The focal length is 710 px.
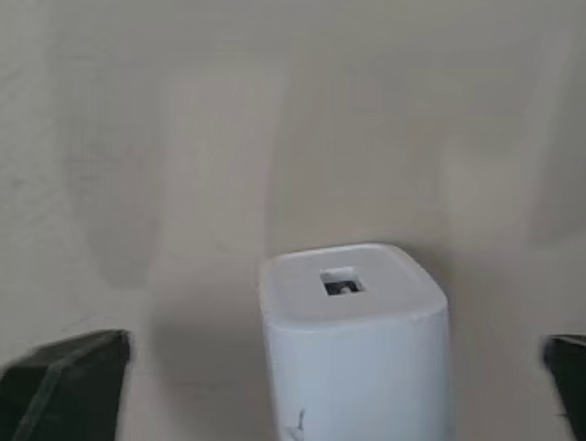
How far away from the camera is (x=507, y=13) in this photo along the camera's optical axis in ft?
0.388

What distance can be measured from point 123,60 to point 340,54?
0.035 m

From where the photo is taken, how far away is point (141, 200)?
11.9 cm

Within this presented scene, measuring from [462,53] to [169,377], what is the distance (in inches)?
2.93

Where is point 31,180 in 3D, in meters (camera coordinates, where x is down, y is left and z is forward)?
(-0.006, 0.043, 0.117)

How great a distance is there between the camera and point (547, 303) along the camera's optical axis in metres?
0.126

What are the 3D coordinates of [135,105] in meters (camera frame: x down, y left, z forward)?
(-0.018, 0.025, 0.116)

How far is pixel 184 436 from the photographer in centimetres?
12.5

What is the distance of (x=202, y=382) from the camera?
0.125 m

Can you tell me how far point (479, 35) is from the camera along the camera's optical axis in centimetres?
11.8

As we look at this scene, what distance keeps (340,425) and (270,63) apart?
0.058 m

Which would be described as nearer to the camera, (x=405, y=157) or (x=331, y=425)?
(x=331, y=425)

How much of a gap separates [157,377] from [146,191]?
0.033 metres

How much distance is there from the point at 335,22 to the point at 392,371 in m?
0.057

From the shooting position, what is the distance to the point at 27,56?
0.113 meters

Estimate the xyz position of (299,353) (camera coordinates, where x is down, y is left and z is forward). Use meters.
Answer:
(0.018, -0.001, 0.092)

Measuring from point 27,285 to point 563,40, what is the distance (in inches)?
3.88

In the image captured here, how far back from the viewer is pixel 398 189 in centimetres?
12.2

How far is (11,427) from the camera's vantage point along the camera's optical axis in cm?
6.6
